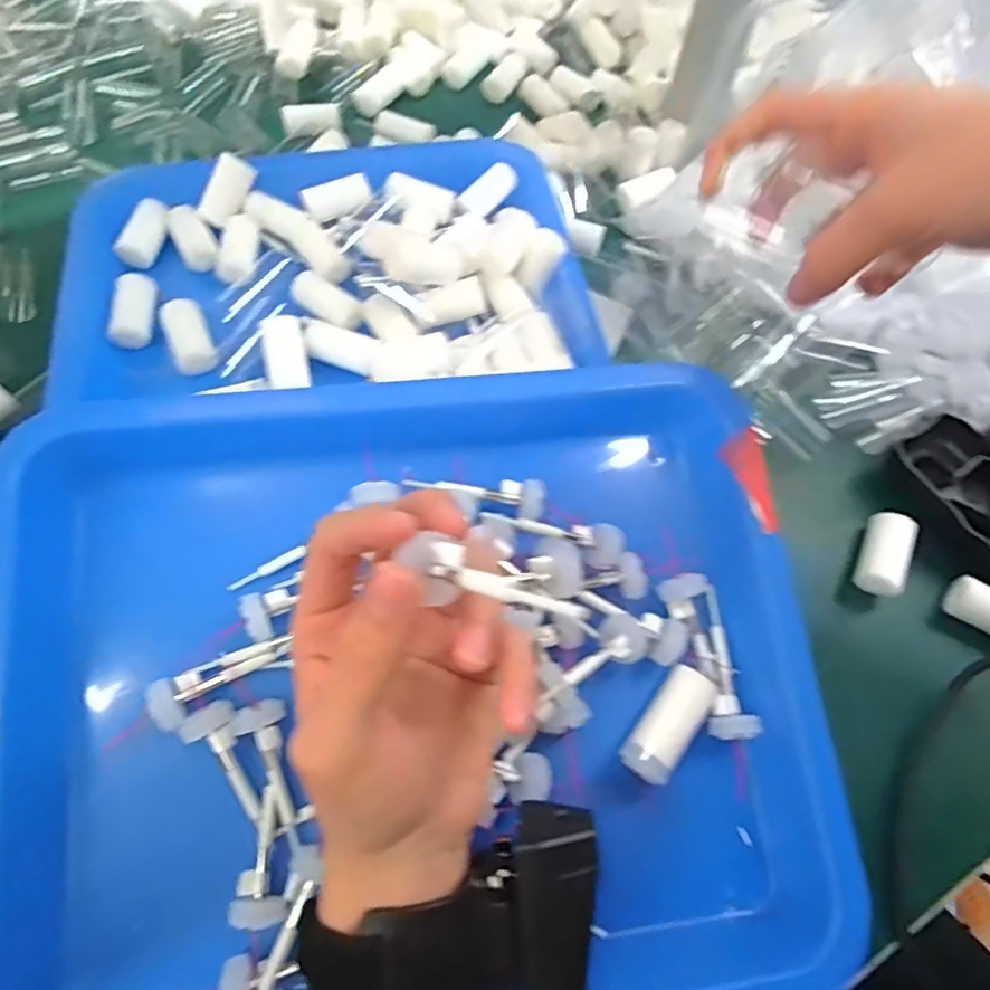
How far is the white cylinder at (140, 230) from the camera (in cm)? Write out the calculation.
Edge pixels: (160, 201), (127, 266)
Physical size: about 4.4 cm
Size in pixels = sqrt((160 - 127)^2 + (266 - 201)^2) = 73 px
Focal length: about 630 px
Depth = focal length * physical size / size in pixels = 630 * 4.4 / 73 = 38.0 cm
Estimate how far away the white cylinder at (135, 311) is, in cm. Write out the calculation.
Edge pixels: (140, 273), (127, 350)
Physical size: about 4.4 cm
Size in pixels = sqrt((140 - 127)^2 + (350 - 273)^2) = 78 px
Depth = focal length * physical size / size in pixels = 630 * 4.4 / 78 = 35.5 cm
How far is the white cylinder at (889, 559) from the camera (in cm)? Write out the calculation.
Edge pixels: (896, 512), (874, 596)
Physical size: about 4.6 cm
Size in pixels = sqrt((896 - 874)^2 + (596 - 512)^2) = 87 px
Depth = focal length * physical size / size in pixels = 630 * 4.6 / 87 = 33.3 cm
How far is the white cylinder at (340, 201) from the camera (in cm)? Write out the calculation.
Edge pixels: (303, 208), (371, 187)
Physical size: about 4.4 cm
Size in pixels = sqrt((371 - 303)^2 + (208 - 187)^2) = 71 px
Depth = focal length * physical size / size in pixels = 630 * 4.4 / 71 = 39.0 cm
